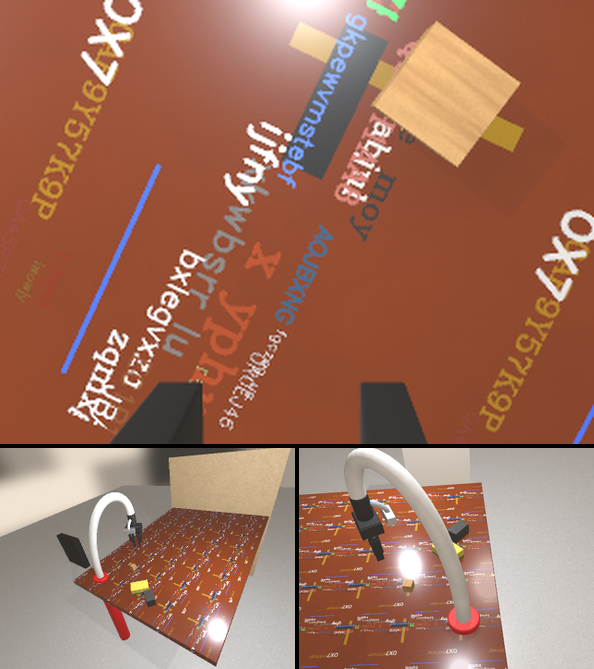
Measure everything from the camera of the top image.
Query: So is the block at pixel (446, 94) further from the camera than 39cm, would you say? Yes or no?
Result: No
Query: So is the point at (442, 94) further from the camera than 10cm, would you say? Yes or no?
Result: Yes
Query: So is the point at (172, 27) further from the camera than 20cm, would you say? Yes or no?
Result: Yes
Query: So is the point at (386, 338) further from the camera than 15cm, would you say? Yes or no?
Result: Yes
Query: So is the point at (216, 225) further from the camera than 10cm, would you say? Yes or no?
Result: Yes
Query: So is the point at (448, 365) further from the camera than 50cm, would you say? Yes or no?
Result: No
